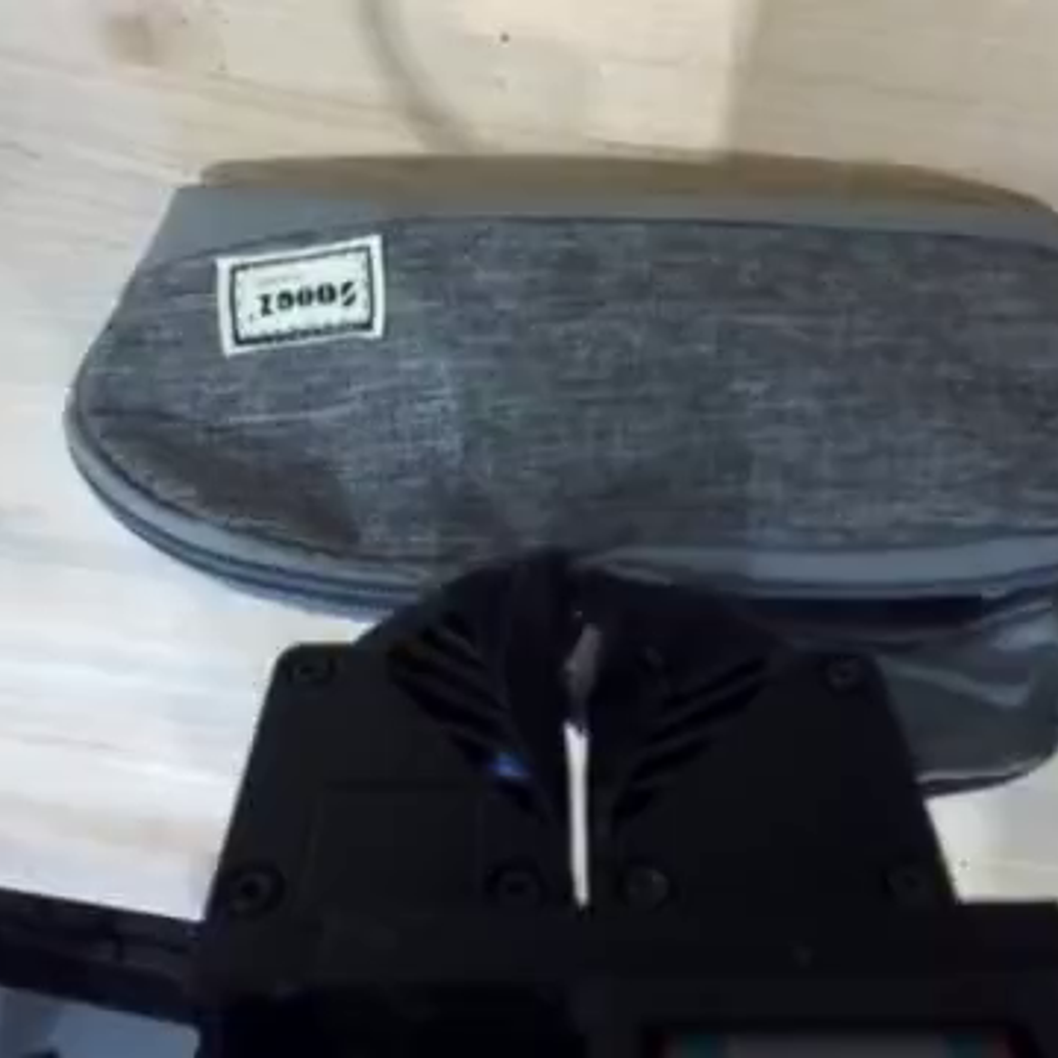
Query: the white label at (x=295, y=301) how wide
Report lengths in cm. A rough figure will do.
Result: That'd be about 2 cm.
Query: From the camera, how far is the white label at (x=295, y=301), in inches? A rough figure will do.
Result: I'd say 9 in.
